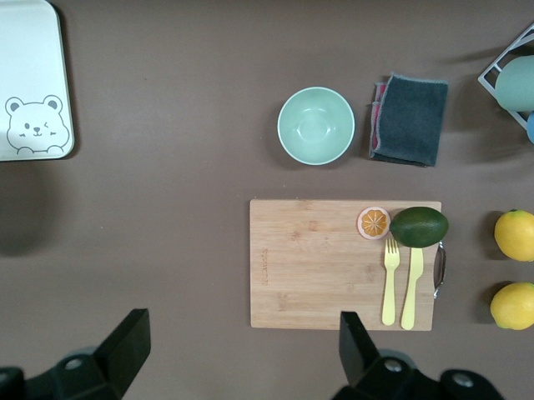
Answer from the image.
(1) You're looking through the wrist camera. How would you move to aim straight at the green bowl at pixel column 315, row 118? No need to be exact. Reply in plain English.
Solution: 9 centimetres to the right and 15 centimetres up to line up with the green bowl.
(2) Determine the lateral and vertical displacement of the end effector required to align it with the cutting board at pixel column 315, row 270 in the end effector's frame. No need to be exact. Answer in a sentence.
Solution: Move the gripper 10 centimetres to the right and 11 centimetres down.
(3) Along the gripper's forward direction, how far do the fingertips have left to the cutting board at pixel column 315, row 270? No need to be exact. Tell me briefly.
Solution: 40 centimetres ahead.
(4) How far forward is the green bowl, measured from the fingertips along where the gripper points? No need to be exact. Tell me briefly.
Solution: 39 centimetres ahead.
